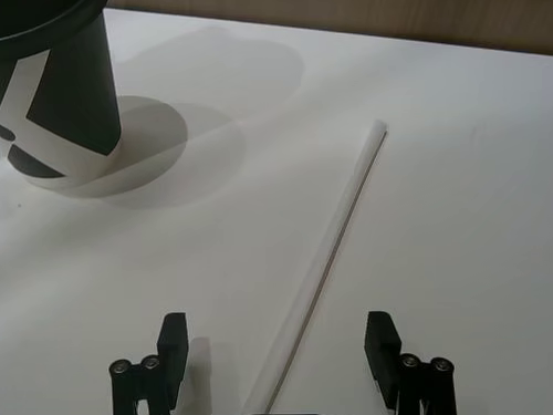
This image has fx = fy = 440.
Let me check the distance from the surface at column 201, row 6 to the straw located at column 336, row 234. A rough figure will do.
Answer: About 251mm
Straight-line distance, the surface at column 23, row 278 to the surface at column 275, row 252? A rough figure will do.
Answer: About 125mm
How far apart are the surface at column 533, row 272 and the surface at column 376, row 89 in real space, point to point? A rough figure will do.
Answer: About 156mm
